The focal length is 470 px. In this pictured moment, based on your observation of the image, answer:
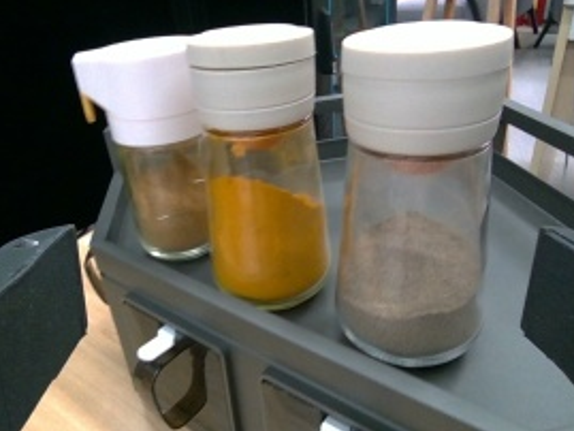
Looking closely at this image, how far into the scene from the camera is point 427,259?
0.19 meters

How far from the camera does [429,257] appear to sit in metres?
0.19

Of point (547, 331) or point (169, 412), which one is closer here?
point (547, 331)

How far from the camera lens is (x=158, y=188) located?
0.884 feet

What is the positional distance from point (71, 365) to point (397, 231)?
0.33m

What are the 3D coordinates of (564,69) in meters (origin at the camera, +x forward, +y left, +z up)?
(1.642, -0.957, 0.506)

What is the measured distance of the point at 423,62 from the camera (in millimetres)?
158

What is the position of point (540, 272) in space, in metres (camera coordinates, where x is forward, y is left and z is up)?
(0.091, -0.048, -0.011)

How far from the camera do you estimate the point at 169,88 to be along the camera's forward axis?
0.24 metres

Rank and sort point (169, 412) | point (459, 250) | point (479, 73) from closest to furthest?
point (479, 73) < point (459, 250) < point (169, 412)

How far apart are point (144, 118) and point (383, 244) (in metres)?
0.15

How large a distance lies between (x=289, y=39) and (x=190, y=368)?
0.569ft

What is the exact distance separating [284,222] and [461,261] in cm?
8.3

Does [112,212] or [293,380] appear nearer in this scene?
[293,380]

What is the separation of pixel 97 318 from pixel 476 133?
1.264 ft

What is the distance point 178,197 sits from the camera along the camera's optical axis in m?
0.27

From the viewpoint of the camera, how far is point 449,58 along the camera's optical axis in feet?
0.52

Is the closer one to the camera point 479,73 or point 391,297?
point 479,73

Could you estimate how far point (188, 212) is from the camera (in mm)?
277

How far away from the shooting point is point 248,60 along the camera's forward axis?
0.20 meters

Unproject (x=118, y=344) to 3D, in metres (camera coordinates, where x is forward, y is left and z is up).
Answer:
(0.403, 0.149, -0.114)

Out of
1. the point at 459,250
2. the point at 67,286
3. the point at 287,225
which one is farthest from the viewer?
the point at 287,225

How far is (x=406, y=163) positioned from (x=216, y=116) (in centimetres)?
9.0
